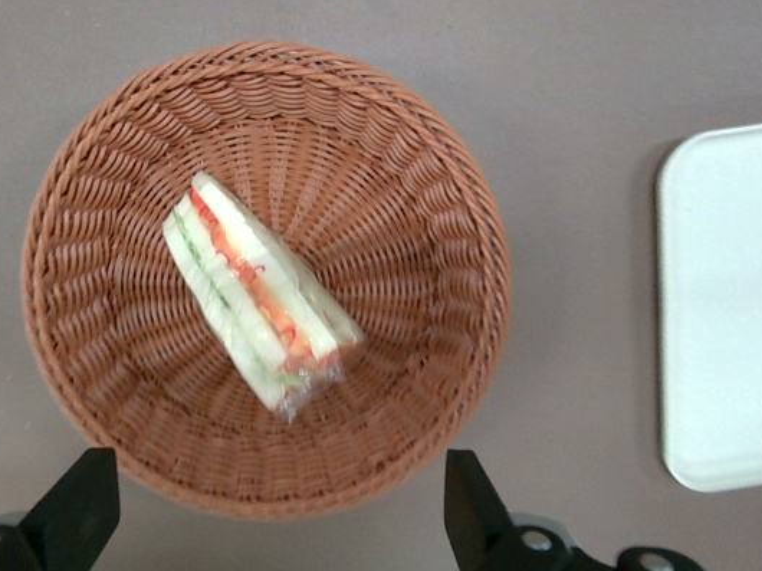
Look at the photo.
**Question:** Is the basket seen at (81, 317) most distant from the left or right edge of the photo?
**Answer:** Right

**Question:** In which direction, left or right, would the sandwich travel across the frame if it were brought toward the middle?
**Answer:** Right

